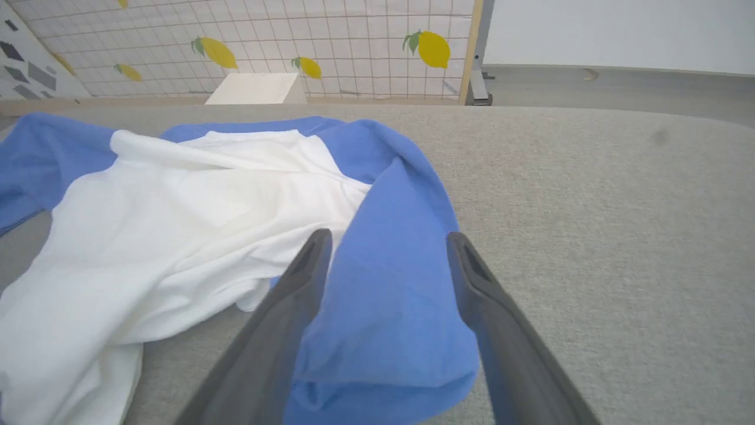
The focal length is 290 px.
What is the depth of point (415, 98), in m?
0.840
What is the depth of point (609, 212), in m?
0.225
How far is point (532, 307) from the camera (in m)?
0.184
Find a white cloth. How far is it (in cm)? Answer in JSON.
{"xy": [187, 223], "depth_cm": 20.9}
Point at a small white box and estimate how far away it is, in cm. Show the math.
Pixel: (245, 89)
Edges: (216, 88), (303, 88)
Apparent size = 303 - 216 = 87 px
Real size ≈ 24.3 cm
Distance = focal length * real size / apparent size = 290 * 24.3 / 87 = 81.0 cm
